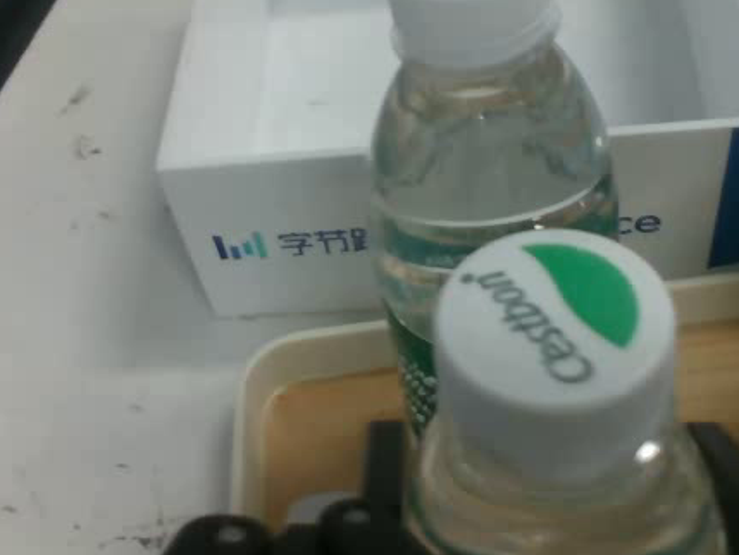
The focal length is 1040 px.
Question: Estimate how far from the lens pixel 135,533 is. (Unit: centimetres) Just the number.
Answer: 34.1

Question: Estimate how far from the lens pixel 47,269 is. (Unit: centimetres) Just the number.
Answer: 42.4

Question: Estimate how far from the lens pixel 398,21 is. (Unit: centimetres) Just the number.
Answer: 20.3

